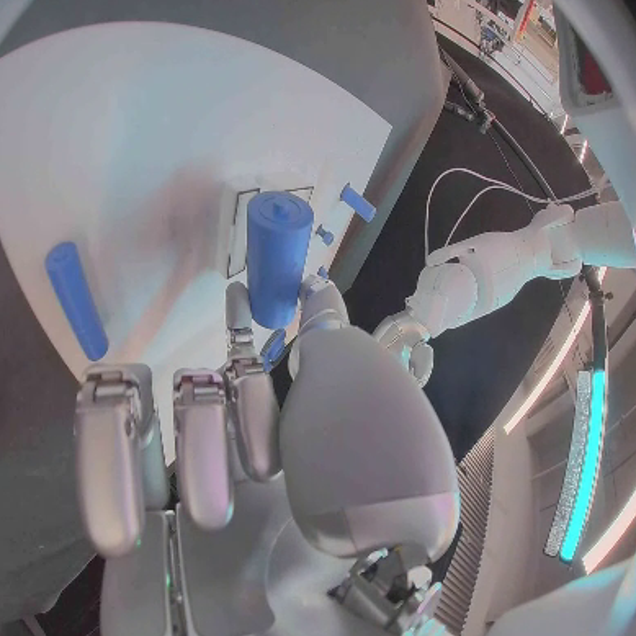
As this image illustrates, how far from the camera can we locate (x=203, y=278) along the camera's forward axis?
14.3 centimetres

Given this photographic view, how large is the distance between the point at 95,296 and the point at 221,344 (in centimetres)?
14.3

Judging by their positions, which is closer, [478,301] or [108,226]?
[108,226]

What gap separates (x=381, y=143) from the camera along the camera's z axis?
282mm

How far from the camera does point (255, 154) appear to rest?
12.2 centimetres

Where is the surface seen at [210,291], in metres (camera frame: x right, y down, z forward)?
(-0.082, -0.017, 0.158)

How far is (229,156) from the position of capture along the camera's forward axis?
0.11m

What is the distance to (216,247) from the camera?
13.7 centimetres

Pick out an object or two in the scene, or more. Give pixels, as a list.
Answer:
- cylinder [277, 257]

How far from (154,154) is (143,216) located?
25 mm

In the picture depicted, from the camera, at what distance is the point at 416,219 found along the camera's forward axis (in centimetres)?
67.6

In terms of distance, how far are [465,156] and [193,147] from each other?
0.75 m

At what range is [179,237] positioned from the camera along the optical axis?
4.22 inches

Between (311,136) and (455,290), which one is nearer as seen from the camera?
(311,136)

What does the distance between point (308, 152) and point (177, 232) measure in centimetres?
11.5

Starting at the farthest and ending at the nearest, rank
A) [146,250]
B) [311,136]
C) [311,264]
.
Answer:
[311,264] → [311,136] → [146,250]

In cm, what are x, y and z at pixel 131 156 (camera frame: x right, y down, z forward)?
(-7.3, -5.6, 6.2)

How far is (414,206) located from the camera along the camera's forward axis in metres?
0.66
